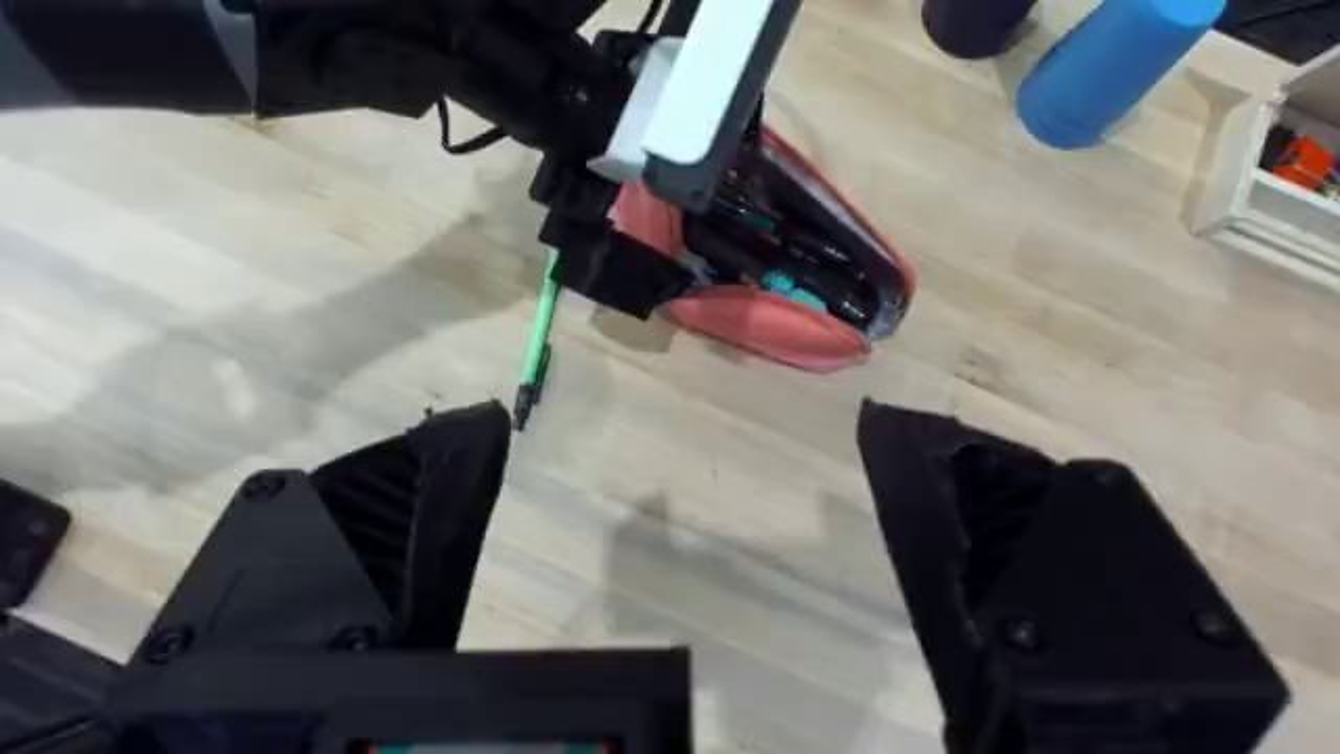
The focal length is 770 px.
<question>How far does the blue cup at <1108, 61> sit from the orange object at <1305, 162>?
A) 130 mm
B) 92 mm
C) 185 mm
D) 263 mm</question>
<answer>C)</answer>
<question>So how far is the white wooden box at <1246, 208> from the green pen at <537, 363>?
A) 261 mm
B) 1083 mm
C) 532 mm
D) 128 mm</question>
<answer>C)</answer>
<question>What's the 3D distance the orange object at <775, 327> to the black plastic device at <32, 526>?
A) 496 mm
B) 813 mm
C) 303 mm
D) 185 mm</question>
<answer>A)</answer>
